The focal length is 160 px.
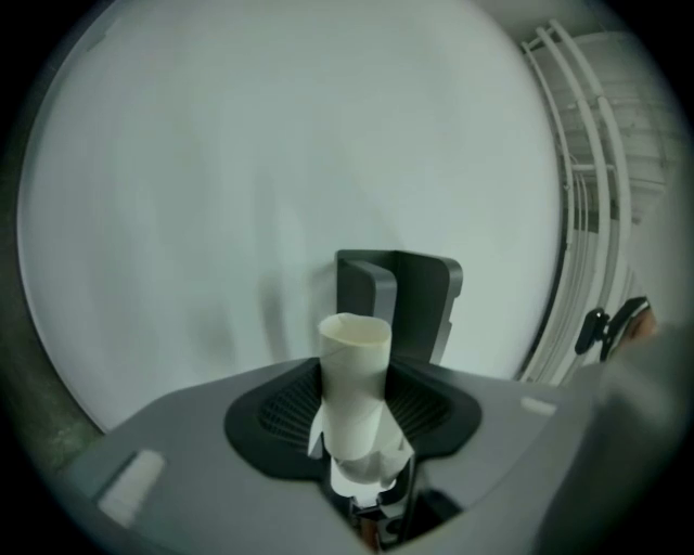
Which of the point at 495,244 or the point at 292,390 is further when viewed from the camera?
the point at 495,244

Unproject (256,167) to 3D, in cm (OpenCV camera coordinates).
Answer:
(-9.2, -11.1, 13.4)

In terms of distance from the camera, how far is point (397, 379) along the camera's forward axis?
0.251ft

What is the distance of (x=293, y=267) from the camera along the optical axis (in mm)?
168

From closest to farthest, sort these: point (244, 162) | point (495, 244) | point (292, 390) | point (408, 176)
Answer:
point (292, 390), point (244, 162), point (408, 176), point (495, 244)

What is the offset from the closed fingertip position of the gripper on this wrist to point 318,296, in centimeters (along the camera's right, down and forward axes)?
(-4.1, -3.1, 7.2)

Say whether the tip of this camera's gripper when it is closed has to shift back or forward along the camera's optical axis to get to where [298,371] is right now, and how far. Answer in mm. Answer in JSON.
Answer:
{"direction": "back", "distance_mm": 38}

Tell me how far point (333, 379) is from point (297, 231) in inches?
5.44

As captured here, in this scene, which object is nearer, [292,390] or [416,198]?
[292,390]

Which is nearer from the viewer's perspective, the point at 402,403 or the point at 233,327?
the point at 402,403

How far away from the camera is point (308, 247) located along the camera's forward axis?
16.8 cm

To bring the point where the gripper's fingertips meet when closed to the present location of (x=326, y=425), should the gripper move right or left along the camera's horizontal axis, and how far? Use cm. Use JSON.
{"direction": "left", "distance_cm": 2.2}

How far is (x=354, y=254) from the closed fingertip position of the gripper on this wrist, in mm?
105

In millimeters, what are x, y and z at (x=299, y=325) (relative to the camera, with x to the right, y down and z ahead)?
(-56, 57, 184)

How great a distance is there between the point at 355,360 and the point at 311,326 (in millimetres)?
123

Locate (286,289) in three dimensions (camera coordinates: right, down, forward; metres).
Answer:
(-0.066, 0.014, 0.172)

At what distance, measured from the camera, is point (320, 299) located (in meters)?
0.184

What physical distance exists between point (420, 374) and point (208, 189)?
229 mm

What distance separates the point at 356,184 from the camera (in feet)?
0.540

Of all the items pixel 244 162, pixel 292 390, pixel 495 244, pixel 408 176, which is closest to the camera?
pixel 292 390

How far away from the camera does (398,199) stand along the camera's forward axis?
0.181 meters

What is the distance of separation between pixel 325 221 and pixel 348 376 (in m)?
0.144

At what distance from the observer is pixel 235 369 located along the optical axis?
0.559 feet

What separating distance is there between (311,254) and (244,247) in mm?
70

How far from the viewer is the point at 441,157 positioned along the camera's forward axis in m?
0.182

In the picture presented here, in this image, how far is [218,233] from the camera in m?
0.139

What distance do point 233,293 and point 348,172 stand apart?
0.180 m
